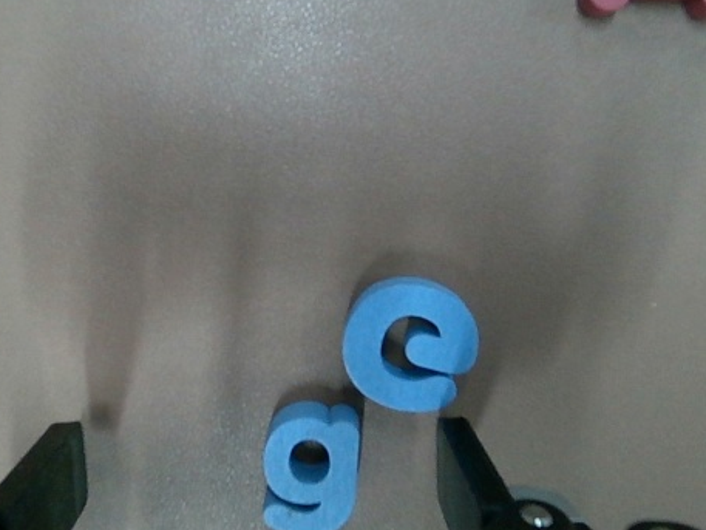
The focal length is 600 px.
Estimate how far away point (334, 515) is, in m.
0.15
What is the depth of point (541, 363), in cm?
14.7
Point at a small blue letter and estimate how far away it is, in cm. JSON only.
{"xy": [309, 501], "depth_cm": 14.8}
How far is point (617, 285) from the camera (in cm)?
14.3
